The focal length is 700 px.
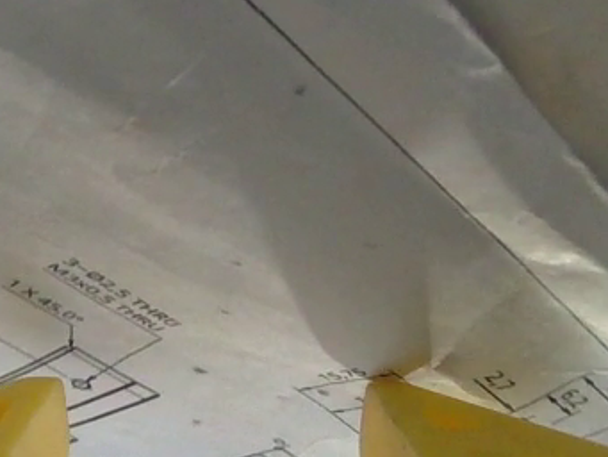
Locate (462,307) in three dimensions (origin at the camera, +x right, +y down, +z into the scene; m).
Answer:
(0.018, 0.009, 0.084)

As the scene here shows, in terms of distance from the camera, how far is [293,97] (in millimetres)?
62

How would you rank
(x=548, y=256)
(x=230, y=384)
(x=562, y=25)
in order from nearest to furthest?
(x=562, y=25) < (x=548, y=256) < (x=230, y=384)

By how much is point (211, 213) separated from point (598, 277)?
41 millimetres

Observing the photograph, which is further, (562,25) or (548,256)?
(548,256)

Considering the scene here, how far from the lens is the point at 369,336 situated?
0.293 feet

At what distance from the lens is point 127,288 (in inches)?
3.33

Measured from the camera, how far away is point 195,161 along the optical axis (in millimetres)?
68

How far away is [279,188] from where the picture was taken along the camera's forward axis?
7.1 cm

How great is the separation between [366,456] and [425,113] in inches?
2.07

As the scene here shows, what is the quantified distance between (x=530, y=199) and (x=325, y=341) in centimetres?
3.2

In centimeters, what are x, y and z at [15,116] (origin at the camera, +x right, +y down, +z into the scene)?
(-2.8, -1.1, 6.4)

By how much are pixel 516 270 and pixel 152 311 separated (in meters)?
0.043

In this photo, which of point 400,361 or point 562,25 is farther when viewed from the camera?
point 400,361

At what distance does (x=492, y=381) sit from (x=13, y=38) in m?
0.071

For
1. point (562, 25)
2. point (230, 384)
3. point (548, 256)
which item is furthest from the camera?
point (230, 384)

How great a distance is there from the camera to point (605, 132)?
0.064 metres

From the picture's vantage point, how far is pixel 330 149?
0.218 feet

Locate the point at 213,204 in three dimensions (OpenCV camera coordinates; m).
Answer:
(-0.010, -0.003, 0.073)

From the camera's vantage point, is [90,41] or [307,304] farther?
[307,304]

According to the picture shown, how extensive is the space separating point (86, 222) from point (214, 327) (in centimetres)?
2.3

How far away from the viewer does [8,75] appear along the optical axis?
60 millimetres

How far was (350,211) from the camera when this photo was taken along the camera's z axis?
0.073 metres
